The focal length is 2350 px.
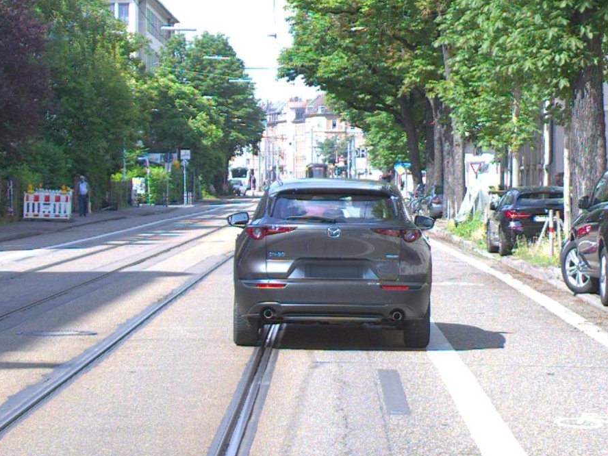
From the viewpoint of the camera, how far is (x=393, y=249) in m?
20.2

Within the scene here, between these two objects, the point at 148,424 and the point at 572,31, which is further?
the point at 572,31

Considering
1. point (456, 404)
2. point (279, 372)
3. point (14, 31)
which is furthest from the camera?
point (14, 31)

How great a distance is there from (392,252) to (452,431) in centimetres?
593

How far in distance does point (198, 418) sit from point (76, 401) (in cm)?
139

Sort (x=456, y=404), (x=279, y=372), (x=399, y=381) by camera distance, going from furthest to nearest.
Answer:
1. (x=279, y=372)
2. (x=399, y=381)
3. (x=456, y=404)

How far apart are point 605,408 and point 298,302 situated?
4.69 metres

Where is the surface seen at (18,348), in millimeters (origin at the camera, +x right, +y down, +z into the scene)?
(-2496, 1042, 20586)

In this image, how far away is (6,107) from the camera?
2876 inches

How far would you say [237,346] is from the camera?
20.9m

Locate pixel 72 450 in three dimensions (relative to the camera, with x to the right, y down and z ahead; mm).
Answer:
(-1291, 1232, 13157)

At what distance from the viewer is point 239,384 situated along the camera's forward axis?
17.1m

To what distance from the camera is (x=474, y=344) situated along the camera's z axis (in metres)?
21.8

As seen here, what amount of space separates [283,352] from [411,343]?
1877mm

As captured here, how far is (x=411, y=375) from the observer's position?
18.0 meters

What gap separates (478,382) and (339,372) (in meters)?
1.24

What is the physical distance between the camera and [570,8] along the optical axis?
36995 millimetres

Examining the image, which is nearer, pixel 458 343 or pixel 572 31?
pixel 458 343

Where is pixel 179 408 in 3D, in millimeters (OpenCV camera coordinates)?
(-814, 1176, 15421)

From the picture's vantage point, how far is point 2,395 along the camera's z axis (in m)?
16.4

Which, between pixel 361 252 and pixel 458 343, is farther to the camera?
pixel 458 343

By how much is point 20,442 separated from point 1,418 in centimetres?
141

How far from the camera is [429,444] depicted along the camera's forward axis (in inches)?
537
